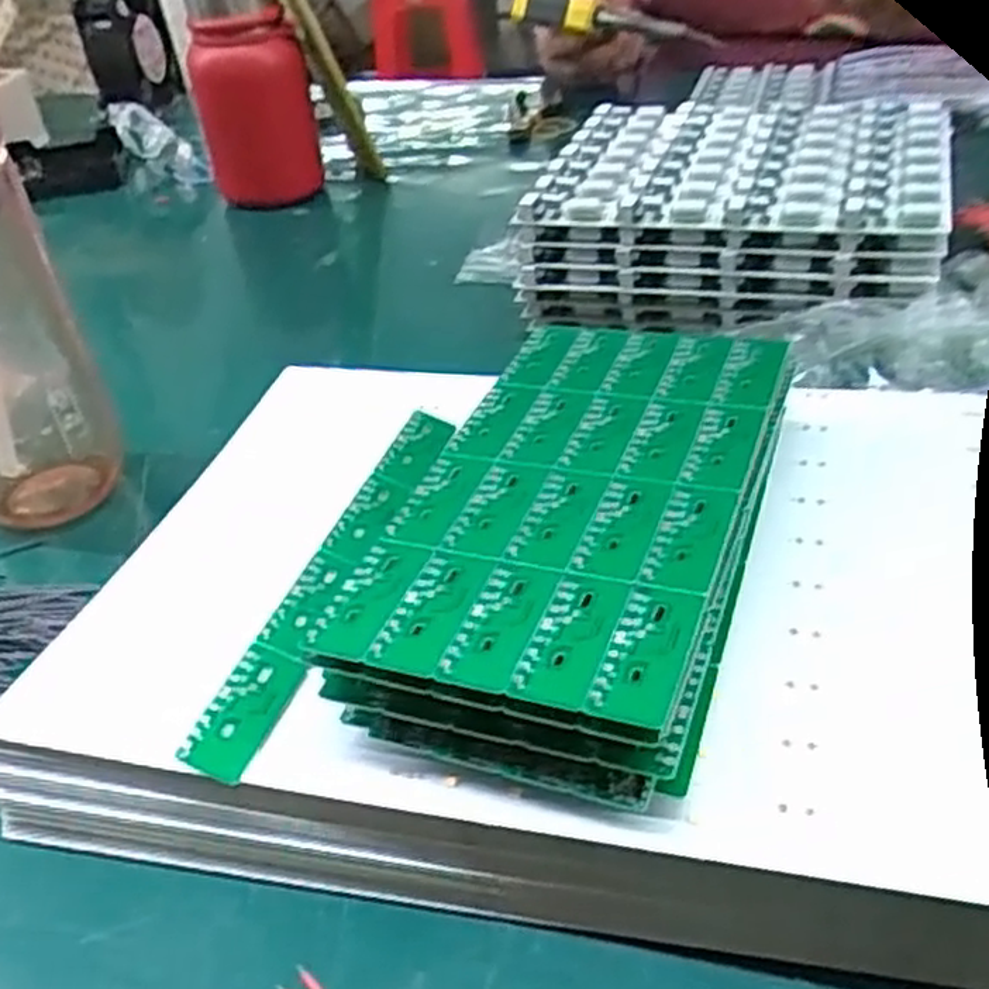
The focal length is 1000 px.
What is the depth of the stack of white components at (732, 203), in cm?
55.8
